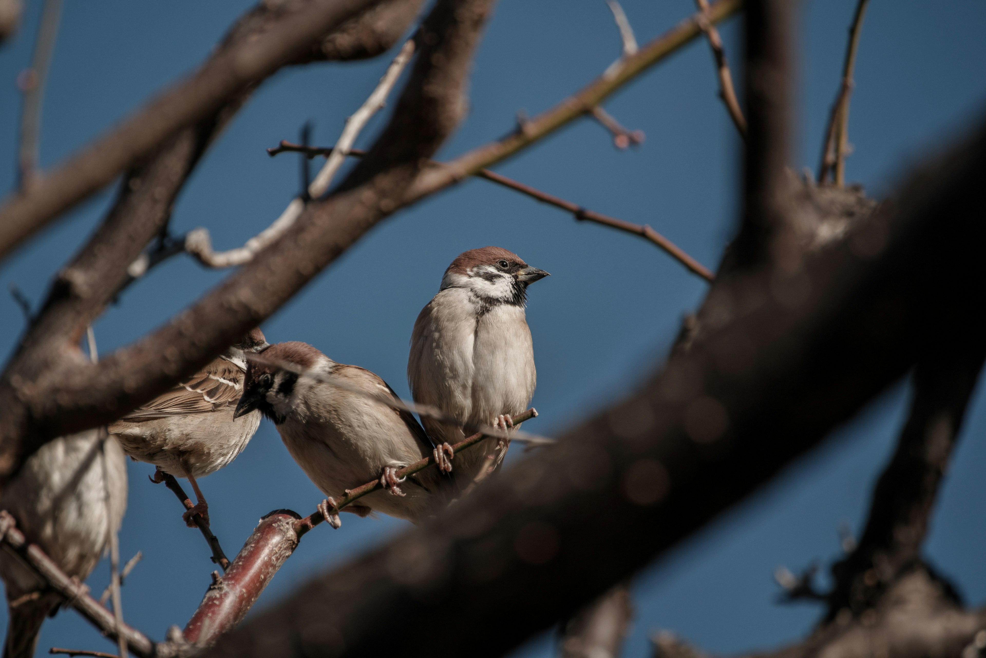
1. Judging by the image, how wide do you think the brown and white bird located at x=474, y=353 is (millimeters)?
Best guess: 57 millimeters.
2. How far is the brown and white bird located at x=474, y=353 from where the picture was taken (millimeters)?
561 millimeters.
